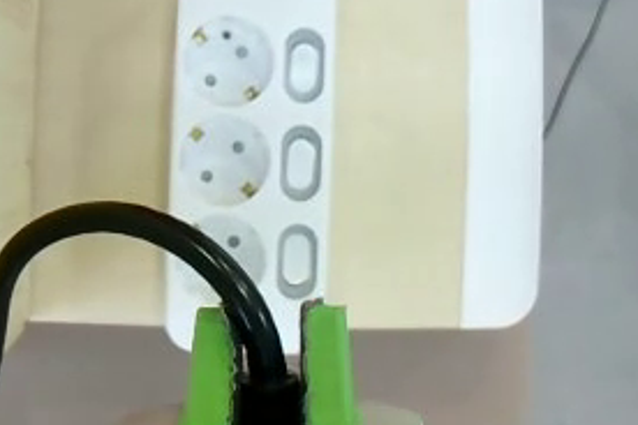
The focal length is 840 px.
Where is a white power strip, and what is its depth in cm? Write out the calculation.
Pixel: (255, 26)
Edge pixels: (172, 143), (332, 148)
Size in the image = sqrt((332 - 172)^2 + (148 - 143)^2) = 160 px
Physical size ≈ 6.7 cm
Distance = focal length * physical size / size in the image = 840 * 6.7 / 160 = 35.2 cm
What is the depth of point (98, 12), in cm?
38.7
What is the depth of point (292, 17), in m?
0.355
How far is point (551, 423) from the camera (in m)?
1.377
